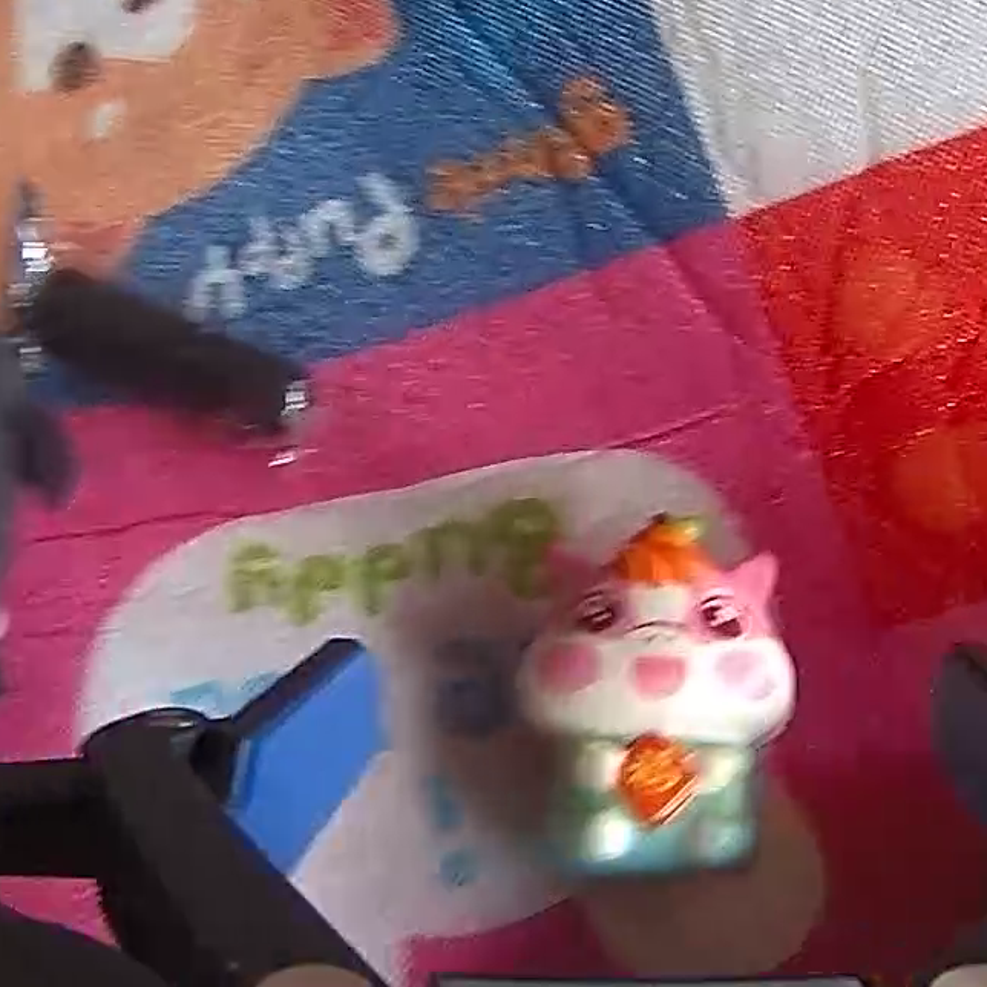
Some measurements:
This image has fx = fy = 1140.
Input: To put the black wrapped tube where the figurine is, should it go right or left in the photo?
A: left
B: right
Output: B
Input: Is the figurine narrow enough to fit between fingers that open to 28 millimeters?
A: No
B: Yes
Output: A
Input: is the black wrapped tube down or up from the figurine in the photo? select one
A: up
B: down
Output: A
